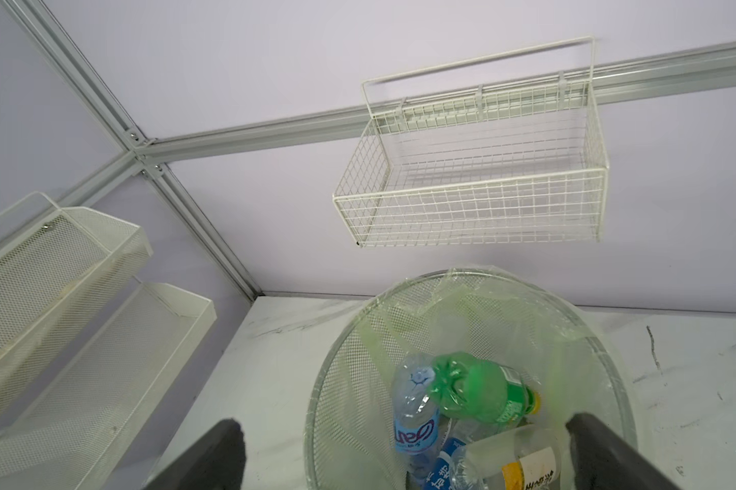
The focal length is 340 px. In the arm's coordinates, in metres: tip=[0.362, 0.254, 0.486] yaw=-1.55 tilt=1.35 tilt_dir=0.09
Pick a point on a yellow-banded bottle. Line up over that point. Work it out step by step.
Yellow-banded bottle: pixel (511, 469)
Where the gripper would land: below the picture
Error right in the picture ≈ 0.026 m
Error up in the picture ≈ 0.084 m
Picture right, in the arm's axes = (cos(yaw), sin(yaw)) = (cos(-1.55), sin(-1.55)) = (0.021, -1.000)
Picture up, in the arm's axes = (-sin(yaw), cos(yaw)) = (1.000, 0.021)
Move = error right × picture right + error up × picture up = 0.026 × (0.021, -1.000) + 0.084 × (1.000, 0.021) = (0.085, -0.024) m
Goal = tip + move = (0.362, 0.254) + (0.085, -0.024) = (0.447, 0.230) m
Distance to move = √(0.085² + (-0.024)²) = 0.088 m
Lined up already (within 0.02 m)? 0.088 ≥ 0.02, so no
